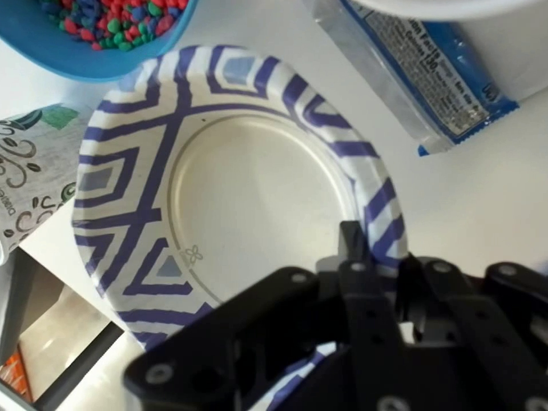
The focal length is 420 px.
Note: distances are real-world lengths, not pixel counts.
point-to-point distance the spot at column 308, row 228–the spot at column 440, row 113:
0.083 metres
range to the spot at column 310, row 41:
0.220 metres
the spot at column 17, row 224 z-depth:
0.260 metres
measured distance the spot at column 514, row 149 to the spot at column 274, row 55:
0.135 metres
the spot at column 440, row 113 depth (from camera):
0.196 metres
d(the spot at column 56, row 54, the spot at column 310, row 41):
0.138 metres
